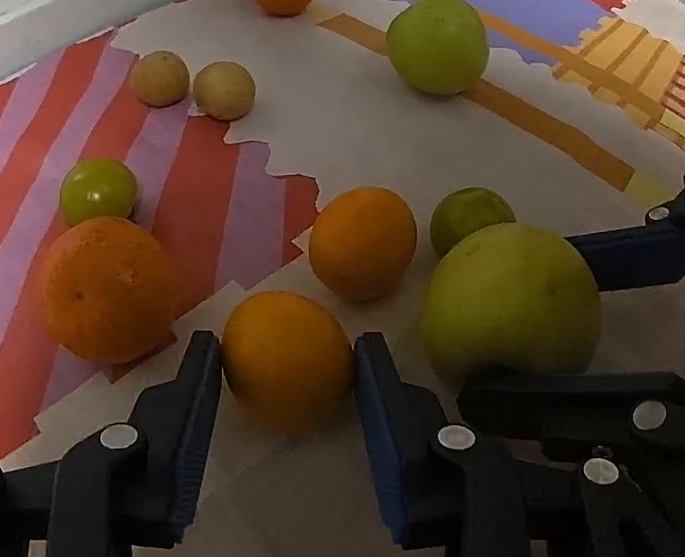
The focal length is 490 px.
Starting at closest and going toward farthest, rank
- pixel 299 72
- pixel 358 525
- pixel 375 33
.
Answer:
pixel 358 525
pixel 299 72
pixel 375 33

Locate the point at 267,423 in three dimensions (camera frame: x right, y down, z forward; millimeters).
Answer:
(-18, 36, 118)

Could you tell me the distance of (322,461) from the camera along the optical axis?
0.125 metres

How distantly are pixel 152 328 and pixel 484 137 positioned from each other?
0.529ft

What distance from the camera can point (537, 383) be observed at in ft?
0.328

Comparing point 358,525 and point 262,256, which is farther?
point 262,256

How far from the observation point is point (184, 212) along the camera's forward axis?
172 mm

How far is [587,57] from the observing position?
0.885ft

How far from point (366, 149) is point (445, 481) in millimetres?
150

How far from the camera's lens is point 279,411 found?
11.2cm

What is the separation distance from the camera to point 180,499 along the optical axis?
7.2 centimetres

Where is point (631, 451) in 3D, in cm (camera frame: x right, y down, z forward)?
(5.5, 3.4, 7.8)

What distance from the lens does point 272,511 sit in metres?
0.116

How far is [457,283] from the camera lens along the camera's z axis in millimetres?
114

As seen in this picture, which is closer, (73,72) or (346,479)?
(346,479)

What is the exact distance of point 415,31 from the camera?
0.640ft

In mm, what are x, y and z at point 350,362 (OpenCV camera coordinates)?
(2, 21, 121)

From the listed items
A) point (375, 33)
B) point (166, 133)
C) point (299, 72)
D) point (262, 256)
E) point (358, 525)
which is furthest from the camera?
point (375, 33)

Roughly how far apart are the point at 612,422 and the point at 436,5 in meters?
0.187

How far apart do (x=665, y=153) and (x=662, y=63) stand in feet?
0.426

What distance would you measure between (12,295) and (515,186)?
0.647 ft

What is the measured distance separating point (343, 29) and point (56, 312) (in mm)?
229

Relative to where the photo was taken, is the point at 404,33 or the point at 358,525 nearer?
the point at 358,525
